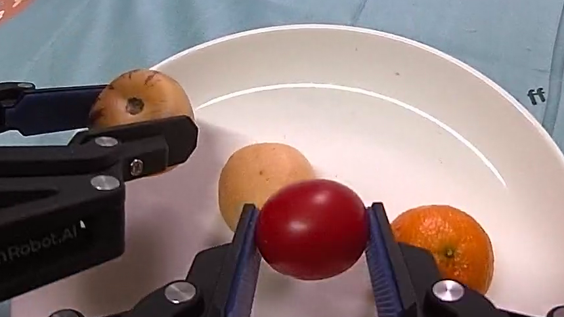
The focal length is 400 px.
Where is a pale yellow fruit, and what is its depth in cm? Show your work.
Pixel: (259, 180)
Endpoints: (217, 201), (297, 150)
Span in pixels = √((297 - 217)² + (201 - 150)²) = 95 px
True span ≈ 4.1 cm
Depth = focal length · true span / span in pixels = 400 · 4.1 / 95 = 17.3 cm
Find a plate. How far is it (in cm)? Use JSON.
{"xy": [387, 91], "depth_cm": 20.6}
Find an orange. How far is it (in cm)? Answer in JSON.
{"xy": [446, 249], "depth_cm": 12.8}
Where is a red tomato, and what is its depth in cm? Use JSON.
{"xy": [311, 237], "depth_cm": 10.1}
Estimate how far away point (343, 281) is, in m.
0.16
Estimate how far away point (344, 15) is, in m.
0.27
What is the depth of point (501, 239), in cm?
16.1
